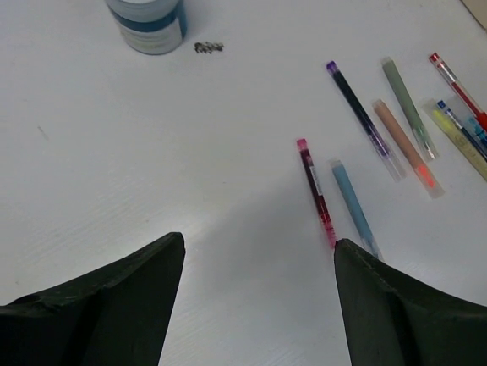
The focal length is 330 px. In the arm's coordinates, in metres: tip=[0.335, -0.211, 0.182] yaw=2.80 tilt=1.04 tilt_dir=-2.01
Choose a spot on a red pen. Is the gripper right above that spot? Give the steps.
Red pen: pixel (301, 143)
Going straight down, the gripper lands at: (237, 250)
Error right in the image ≈ 0.061 m
Error up in the image ≈ 0.104 m
Image right, in the arm's axes = (cos(yaw), sin(yaw)) = (cos(2.80), sin(2.80)) = (-0.942, 0.335)
Image up, in the arm's axes = (-sin(yaw), cos(yaw)) = (-0.335, -0.942)
Move = error right × image right + error up × image up = 0.061 × (-0.942, 0.335) + 0.104 × (-0.335, -0.942) = (-0.092, -0.078) m
Goal = tip + move = (0.335, -0.211) + (-0.092, -0.078) = (0.243, -0.289) m
Length of the move = √((-0.092)² + (-0.078)²) = 0.121 m
Lined up (within 0.02 m)? 0.121 ≥ 0.02, so no
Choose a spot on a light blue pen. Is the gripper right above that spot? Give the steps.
Light blue pen: pixel (342, 180)
Going straight down, the gripper lands at: (237, 250)
Error right in the image ≈ 0.103 m
Error up in the image ≈ 0.069 m
Image right, in the arm's axes = (cos(yaw), sin(yaw)) = (cos(2.80), sin(2.80)) = (-0.942, 0.335)
Image up, in the arm's axes = (-sin(yaw), cos(yaw)) = (-0.335, -0.942)
Move = error right × image right + error up × image up = 0.103 × (-0.942, 0.335) + 0.069 × (-0.335, -0.942) = (-0.120, -0.030) m
Goal = tip + move = (0.335, -0.211) + (-0.120, -0.030) = (0.215, -0.241) m
Length of the move = √((-0.120)² + (-0.030)²) = 0.124 m
Lined up (within 0.02 m)? 0.124 ≥ 0.02, so no
